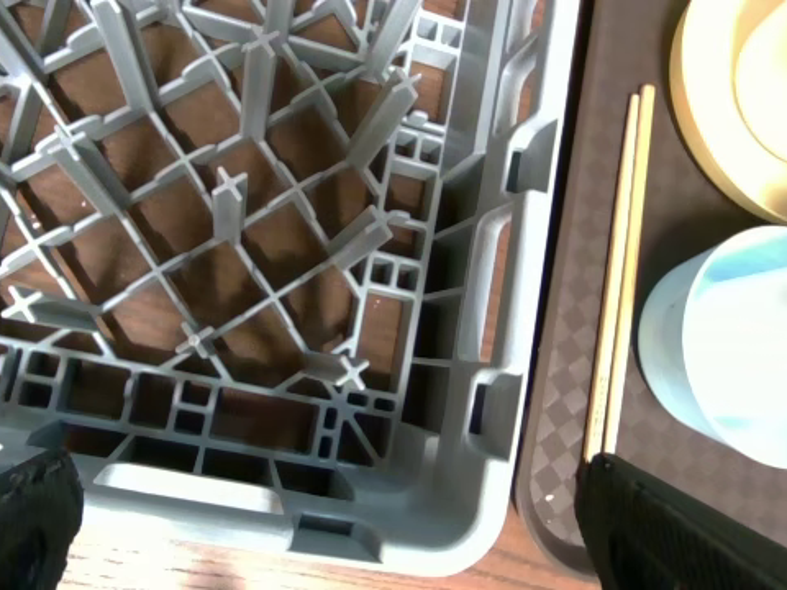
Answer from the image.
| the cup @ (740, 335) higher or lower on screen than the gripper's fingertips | Higher. |
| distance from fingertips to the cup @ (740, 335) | 24.0 cm. |
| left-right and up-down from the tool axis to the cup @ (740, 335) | Right by 19.0 cm, down by 4.9 cm. |
